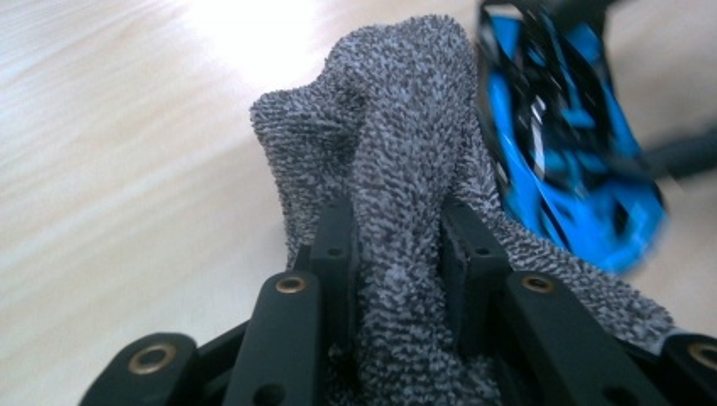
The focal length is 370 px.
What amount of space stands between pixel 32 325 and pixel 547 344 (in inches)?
7.45

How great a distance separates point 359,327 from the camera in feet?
0.23

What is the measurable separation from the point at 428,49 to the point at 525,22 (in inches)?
4.99

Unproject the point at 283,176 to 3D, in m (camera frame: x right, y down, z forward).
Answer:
(-0.022, -0.008, 0.105)

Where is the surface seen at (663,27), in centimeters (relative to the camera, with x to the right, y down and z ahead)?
(19.3, -11.1, 23.0)

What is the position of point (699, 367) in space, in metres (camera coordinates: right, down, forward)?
(0.047, 0.023, 0.050)

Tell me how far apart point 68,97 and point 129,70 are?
3.5cm

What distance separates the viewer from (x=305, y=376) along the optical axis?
0.05m

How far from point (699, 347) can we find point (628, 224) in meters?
0.11

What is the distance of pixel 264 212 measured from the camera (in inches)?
6.77

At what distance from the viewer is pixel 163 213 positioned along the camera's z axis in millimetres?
171

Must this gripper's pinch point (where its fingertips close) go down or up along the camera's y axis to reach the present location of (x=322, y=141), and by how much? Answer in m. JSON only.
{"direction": "up", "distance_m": 0.024}

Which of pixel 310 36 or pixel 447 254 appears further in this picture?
pixel 310 36

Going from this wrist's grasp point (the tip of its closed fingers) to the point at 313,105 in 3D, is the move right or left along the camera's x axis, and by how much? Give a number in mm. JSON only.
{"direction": "left", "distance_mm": 21}

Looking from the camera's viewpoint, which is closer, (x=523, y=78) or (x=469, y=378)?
(x=469, y=378)

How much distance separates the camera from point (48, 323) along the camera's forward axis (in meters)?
0.15

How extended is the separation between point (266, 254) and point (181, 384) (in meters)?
0.11

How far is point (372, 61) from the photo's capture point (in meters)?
0.09

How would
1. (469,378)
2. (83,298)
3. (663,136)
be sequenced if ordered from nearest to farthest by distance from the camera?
(469,378)
(83,298)
(663,136)

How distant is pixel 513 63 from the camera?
0.17 m

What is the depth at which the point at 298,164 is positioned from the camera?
100mm

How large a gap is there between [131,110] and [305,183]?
0.16m

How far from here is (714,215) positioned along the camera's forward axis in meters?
0.17

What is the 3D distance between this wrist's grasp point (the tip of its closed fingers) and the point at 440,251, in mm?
39

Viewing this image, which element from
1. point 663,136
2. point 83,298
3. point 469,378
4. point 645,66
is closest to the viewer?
point 469,378

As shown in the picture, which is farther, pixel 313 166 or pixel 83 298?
pixel 83 298

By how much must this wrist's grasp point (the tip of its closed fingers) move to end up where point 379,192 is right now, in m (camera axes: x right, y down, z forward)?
(-0.005, -0.010, -0.038)
